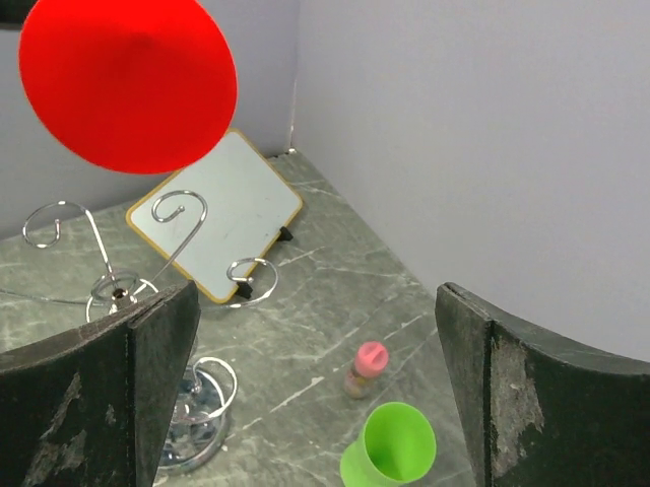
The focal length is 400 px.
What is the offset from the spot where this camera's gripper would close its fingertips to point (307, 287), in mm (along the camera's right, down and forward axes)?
(-44, 70, 593)

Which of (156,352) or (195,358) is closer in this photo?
(156,352)

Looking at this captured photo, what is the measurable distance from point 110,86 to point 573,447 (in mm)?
188

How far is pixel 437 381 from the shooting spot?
66.6 centimetres

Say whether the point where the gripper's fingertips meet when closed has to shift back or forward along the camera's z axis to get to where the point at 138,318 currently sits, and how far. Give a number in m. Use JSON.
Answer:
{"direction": "back", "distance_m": 0.047}

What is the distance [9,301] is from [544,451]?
79.2cm

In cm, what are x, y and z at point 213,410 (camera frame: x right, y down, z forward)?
(-16.9, 24.2, 56.5)

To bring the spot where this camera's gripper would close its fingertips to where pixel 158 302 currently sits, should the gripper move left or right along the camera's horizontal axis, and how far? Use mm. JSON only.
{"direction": "left", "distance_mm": 47}

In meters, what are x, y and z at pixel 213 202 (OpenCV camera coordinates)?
(-0.211, -0.068, 0.709)

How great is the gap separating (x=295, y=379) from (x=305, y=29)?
2.162 feet

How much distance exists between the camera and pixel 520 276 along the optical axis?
59.4cm

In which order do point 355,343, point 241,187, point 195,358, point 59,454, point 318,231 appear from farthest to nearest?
point 318,231, point 241,187, point 355,343, point 195,358, point 59,454

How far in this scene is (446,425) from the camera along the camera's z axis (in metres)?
0.62

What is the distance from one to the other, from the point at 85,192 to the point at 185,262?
299 mm

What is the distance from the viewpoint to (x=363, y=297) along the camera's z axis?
74.9 centimetres

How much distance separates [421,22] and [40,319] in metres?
0.74

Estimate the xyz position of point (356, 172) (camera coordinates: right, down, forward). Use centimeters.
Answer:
(5.1, -14.1, 83.4)

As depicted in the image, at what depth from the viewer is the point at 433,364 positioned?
2.249 feet

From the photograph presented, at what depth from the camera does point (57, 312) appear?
63.5 cm

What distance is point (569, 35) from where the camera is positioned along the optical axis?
0.43 m

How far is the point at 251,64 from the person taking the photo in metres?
0.79

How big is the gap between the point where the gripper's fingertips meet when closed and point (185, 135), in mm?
92

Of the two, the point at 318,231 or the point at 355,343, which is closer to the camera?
the point at 355,343

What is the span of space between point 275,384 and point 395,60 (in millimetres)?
547

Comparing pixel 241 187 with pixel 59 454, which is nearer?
pixel 59 454

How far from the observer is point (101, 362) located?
83 millimetres

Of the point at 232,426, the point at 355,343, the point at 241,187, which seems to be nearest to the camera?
the point at 232,426
